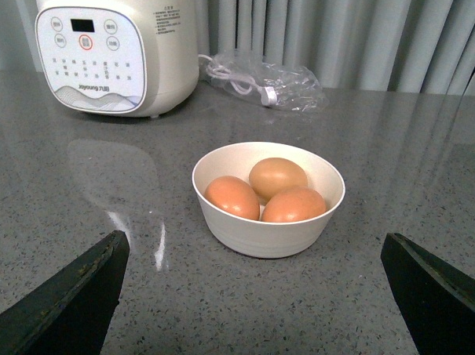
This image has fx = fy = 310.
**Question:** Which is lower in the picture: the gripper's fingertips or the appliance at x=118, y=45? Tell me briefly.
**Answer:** The gripper's fingertips are lower in the picture.

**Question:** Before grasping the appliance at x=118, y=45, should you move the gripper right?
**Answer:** no

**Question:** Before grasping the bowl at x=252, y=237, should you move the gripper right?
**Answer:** yes

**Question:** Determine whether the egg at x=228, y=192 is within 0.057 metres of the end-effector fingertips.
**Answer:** no

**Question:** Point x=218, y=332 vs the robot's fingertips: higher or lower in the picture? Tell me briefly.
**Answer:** In the picture, point x=218, y=332 appears lower than the robot's fingertips.

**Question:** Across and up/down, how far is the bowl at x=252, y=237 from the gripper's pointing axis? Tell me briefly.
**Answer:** It's 0.011 metres right and 0.080 metres down.

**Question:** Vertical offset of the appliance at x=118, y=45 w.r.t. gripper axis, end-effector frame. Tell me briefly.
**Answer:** Go 0.013 metres up.

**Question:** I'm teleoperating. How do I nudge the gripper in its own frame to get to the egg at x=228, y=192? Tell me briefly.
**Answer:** Go 0.005 metres left, 0.065 metres down and 0.124 metres forward.

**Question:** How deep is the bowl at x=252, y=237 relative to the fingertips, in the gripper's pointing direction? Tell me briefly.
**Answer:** Approximately 0.090 metres.

